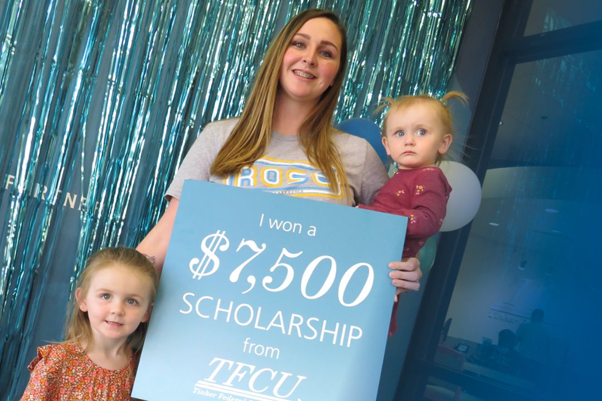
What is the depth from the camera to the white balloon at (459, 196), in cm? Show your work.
Edge pixels: (452, 160), (452, 231)
Real size across the line of sight ≈ 27.4 cm
Size in pixels = 231 − 160 = 71 px
Focal length ≈ 610 px
Distance = focal length × real size ÷ size in pixels = 610 × 27.4 ÷ 71 = 235.4 cm
